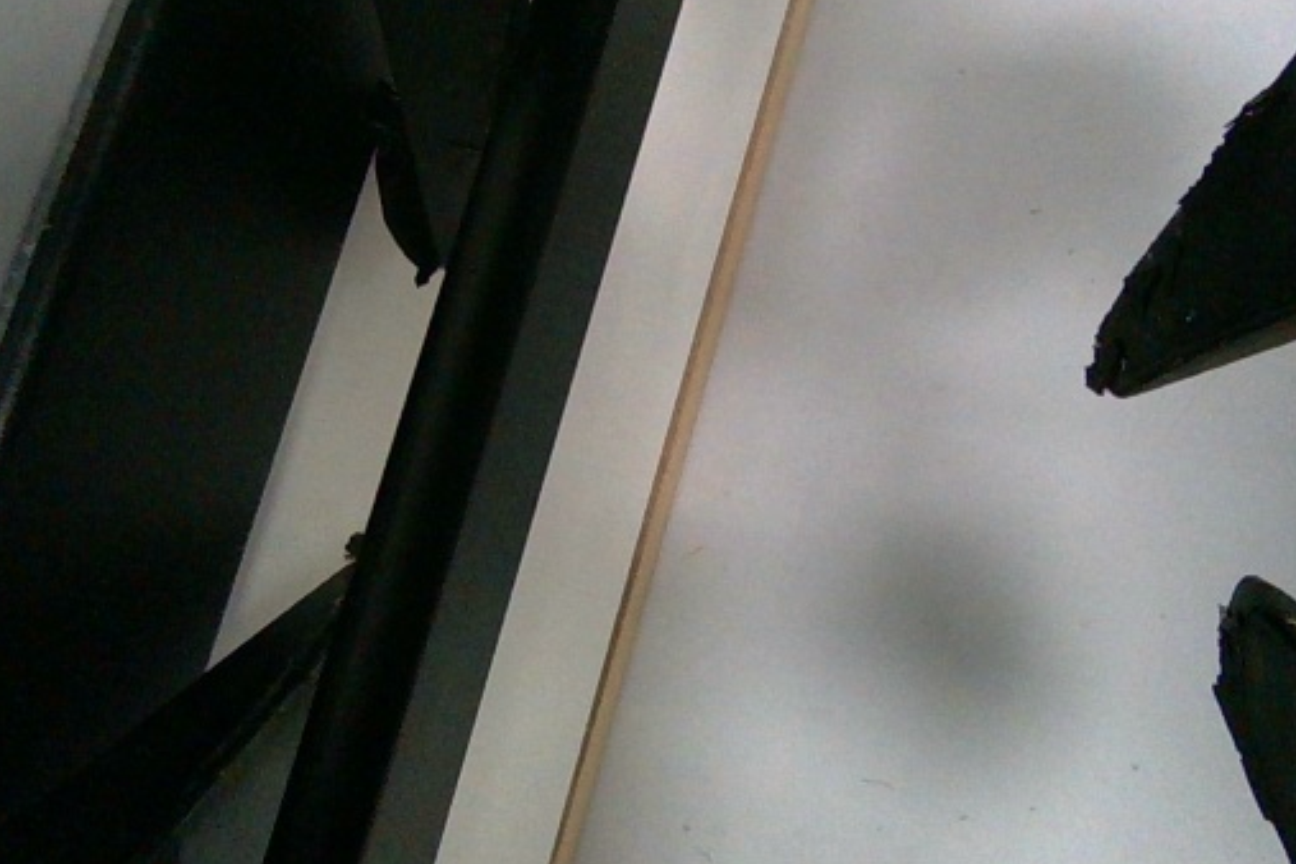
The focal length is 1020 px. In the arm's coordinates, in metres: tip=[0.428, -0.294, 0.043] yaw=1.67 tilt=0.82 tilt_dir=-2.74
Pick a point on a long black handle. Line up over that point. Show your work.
Long black handle: pixel (502, 366)
Going straight down, the gripper lands at: (903, 595)
Offset right in the picture ≈ -0.011 m
Offset up in the picture ≈ 0.010 m
Picture right, in the arm's axes = (cos(yaw), sin(yaw)) = (cos(1.67), sin(1.67)) = (-0.099, 0.995)
Picture up, in the arm's axes = (-sin(yaw), cos(yaw)) = (-0.995, -0.099)
Move = offset right · picture right + offset up · picture up = -0.011 · (-0.099, 0.995) + 0.010 · (-0.995, -0.099) = (-0.009, -0.012) m
Target = tip + move = (0.428, -0.294) + (-0.009, -0.012) = (0.419, -0.306) m
Distance to move = √((-0.009)² + (-0.012)²) = 0.015 m
Lined up before moving (within 0.02 m)? 0.015 < 0.02, so yes
